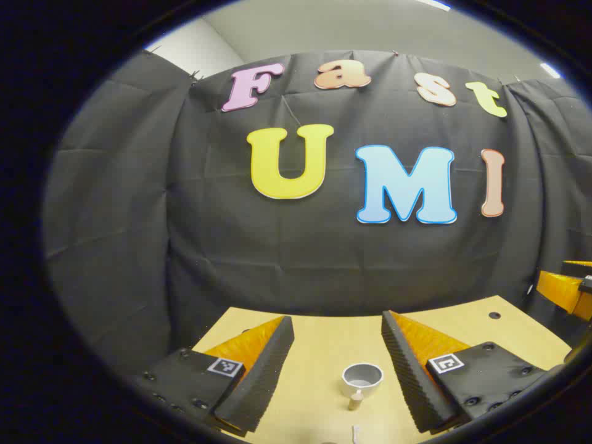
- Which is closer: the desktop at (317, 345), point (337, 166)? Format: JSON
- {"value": "desktop at (317, 345)"}
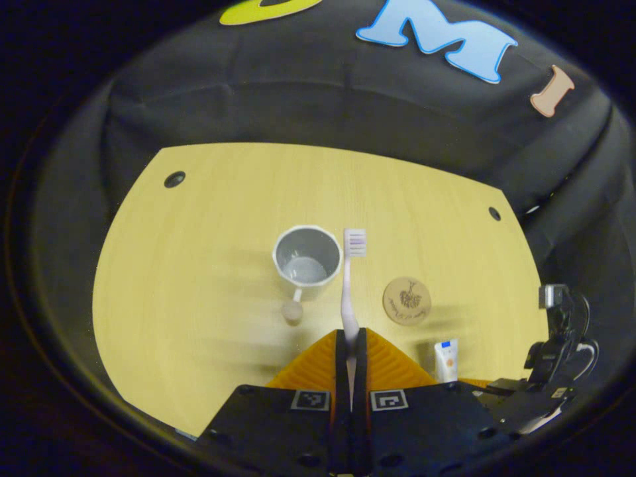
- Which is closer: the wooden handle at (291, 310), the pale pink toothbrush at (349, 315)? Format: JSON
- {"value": "pale pink toothbrush"}
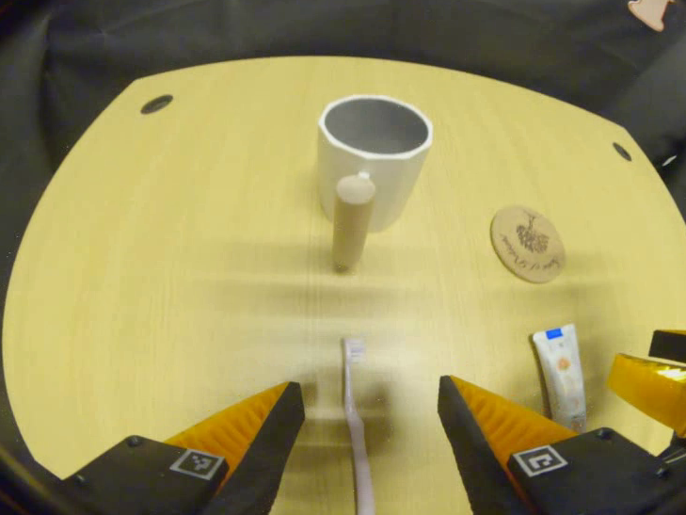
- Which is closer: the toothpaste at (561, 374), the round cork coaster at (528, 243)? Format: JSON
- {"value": "toothpaste"}
